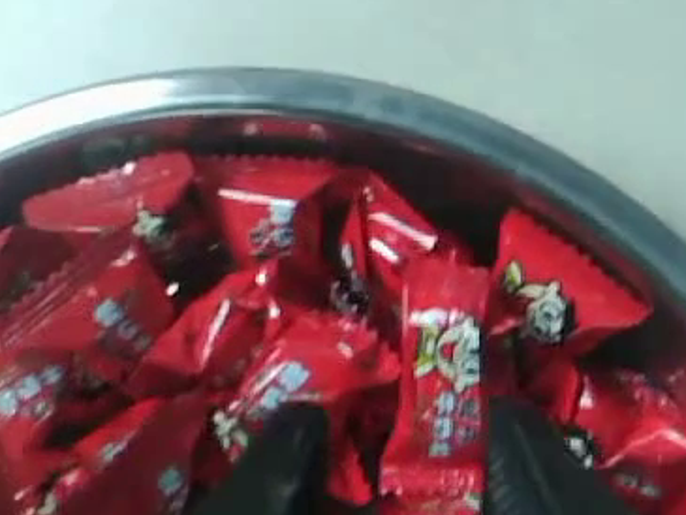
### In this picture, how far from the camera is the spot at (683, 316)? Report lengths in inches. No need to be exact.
6 in

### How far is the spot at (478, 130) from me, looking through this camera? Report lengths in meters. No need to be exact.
0.16 m

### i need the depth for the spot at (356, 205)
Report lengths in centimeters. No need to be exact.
18 cm

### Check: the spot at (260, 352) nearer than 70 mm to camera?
no

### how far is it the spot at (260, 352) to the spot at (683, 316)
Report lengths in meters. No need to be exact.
0.07 m

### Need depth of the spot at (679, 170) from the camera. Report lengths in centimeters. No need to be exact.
19 cm

